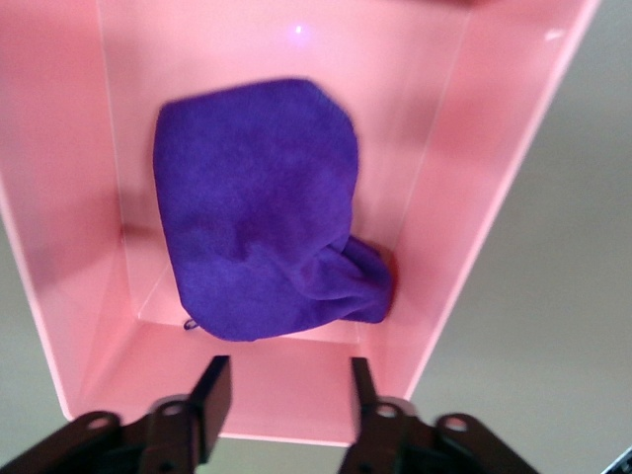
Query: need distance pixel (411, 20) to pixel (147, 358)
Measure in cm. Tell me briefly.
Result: Around 33.3 cm, point to point.
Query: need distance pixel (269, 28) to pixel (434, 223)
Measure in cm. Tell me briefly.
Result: Around 16.3 cm, point to point.
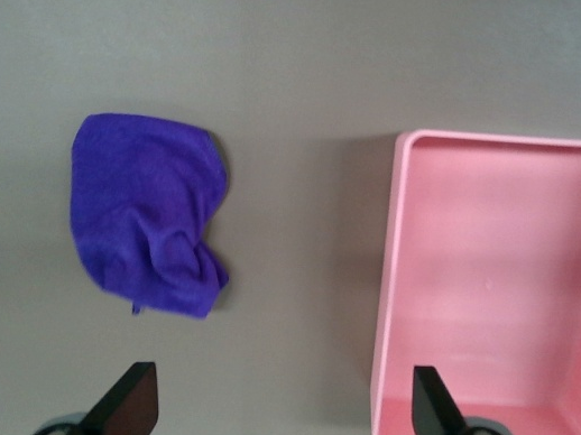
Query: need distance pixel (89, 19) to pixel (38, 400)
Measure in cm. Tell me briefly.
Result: Around 43.6 cm, point to point.
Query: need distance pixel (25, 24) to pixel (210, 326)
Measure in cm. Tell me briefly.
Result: Around 34.6 cm, point to point.
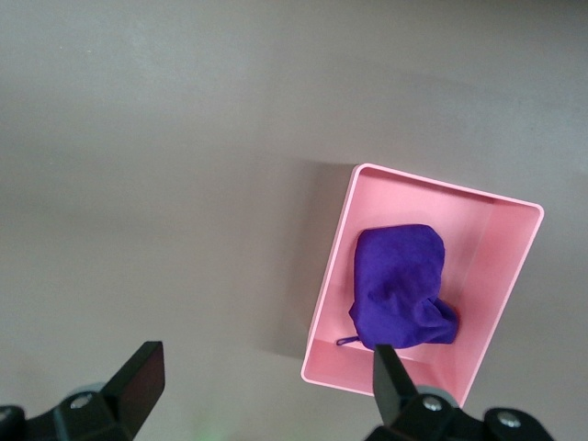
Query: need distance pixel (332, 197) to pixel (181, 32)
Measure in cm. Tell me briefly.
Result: Around 31.9 cm, point to point.
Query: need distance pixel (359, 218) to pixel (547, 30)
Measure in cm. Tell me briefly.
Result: Around 35.7 cm, point to point.
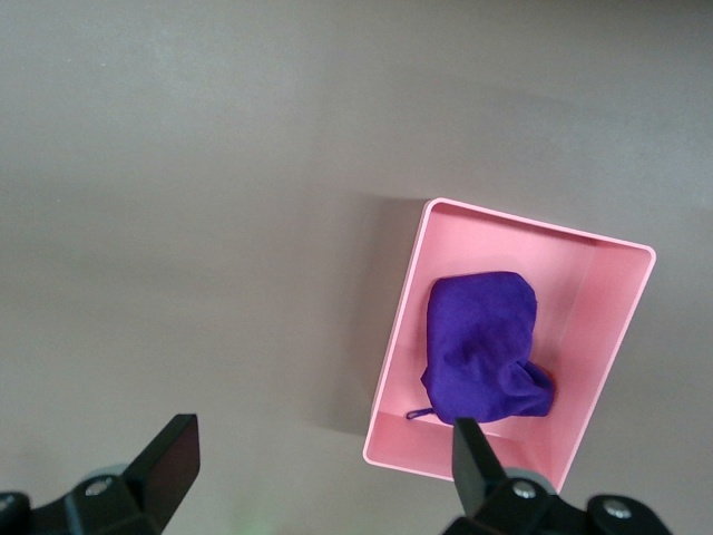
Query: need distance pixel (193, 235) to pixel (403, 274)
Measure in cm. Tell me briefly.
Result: Around 27.5 cm, point to point.
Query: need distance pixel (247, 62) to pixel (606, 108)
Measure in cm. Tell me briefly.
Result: Around 42.0 cm, point to point.
